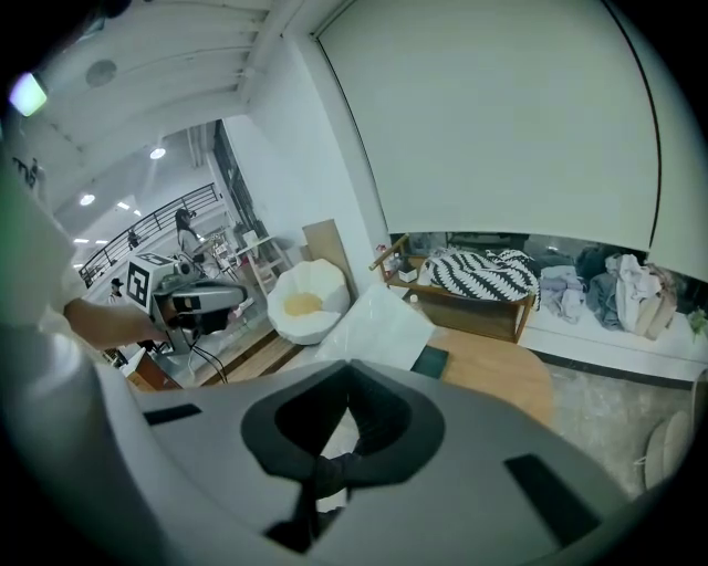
- the spot at (414, 220) vs the spot at (343, 292), which is further away
- The spot at (343, 292)
- What's the depth of the spot at (292, 300) in this frame?
- 1.718 metres
- Camera distance of the spot at (321, 136)?
- 0.982 metres
- The spot at (485, 378) is how far from the camera?
- 0.480 metres
- What's the distance from my viewpoint to the spot at (410, 274)?
- 0.812 metres
